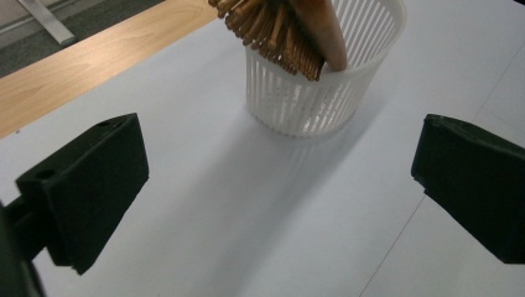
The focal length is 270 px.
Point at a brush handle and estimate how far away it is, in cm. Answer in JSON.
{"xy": [325, 19], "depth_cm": 11.8}
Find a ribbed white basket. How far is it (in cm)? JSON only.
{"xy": [305, 108], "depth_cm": 21.0}
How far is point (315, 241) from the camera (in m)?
0.210
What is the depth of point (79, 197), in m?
0.060
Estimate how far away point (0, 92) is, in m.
0.283
